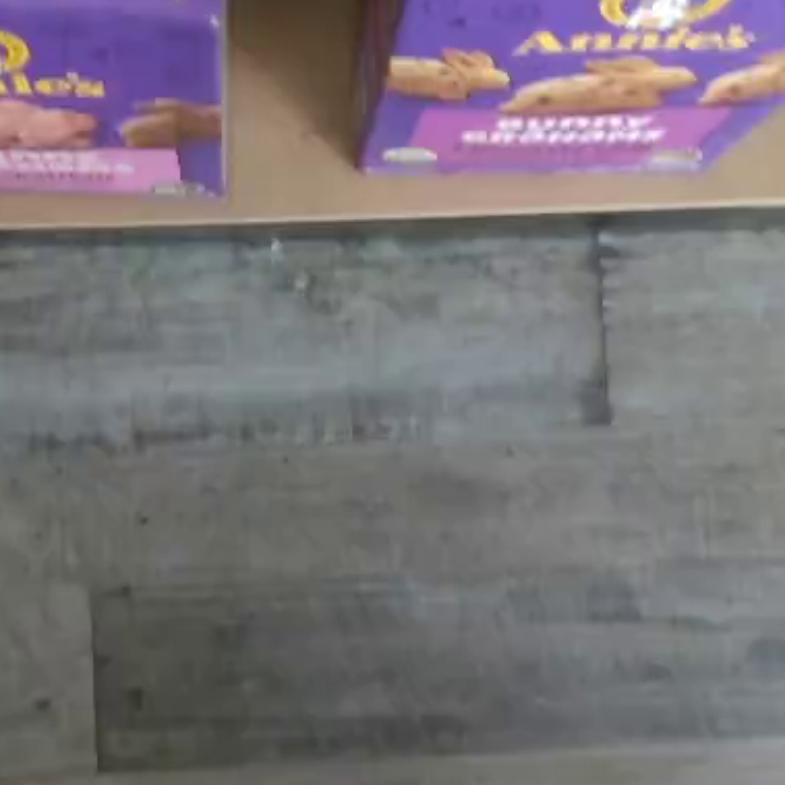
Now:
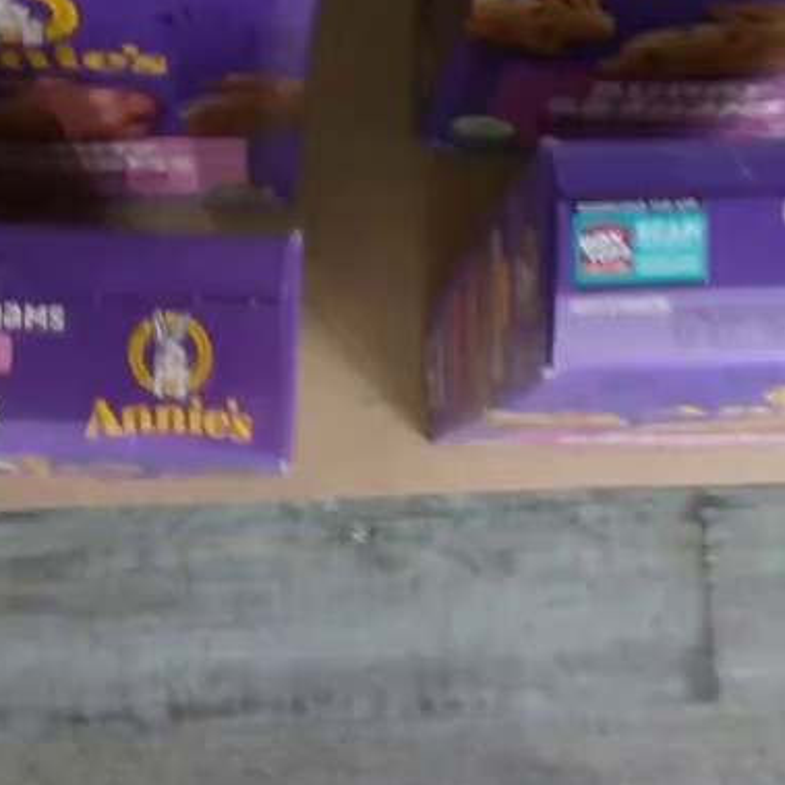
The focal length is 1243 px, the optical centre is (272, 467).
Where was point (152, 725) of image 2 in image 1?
[118, 449]
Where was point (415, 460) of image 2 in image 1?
[346, 189]
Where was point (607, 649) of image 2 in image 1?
[516, 382]
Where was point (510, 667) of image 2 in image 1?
[432, 398]
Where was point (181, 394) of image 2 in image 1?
out of view
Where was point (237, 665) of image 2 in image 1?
[193, 397]
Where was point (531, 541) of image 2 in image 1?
[451, 289]
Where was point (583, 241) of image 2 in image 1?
out of view
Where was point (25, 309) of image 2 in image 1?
out of view
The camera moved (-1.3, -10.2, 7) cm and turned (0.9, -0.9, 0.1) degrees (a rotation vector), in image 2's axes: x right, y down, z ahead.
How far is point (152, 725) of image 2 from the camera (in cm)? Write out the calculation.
Match in image 1: (118, 449)
Lens distortion: small
Corrected for the turn = (118, 449) rotated by (-0.9, 0.9, -0.1) degrees = (138, 469)
Shift in y = 469 − 725 = -256 px
Pixels from centre = 469 − 467 = 2 px
Depth = (focal length × move down − pixels from centre × move ahead) / shift = (1243 × (-10.2) − 2 × 7) / (-256) = (-12678.6 − 14) / (-256) = -12692.6 / (-256) = 49.6 cm
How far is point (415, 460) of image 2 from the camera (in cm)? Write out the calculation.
Match in image 1: (346, 189)
Lens distortion: small
Corrected for the turn = (346, 189) rotated by (-0.9, 0.9, -0.1) degrees = (365, 209)
Shift in y = 209 − 460 = -251 px
Pixels from centre = 209 − 467 = -258 px
Depth = (focal length × move down − pixels from centre × move ahead) / shift = (1243 × (-10.2) − (-258) × 7) / (-251) = (-12678.6 − (-1806)) / (-251) = -10872.6 / (-251) = 43.3 cm
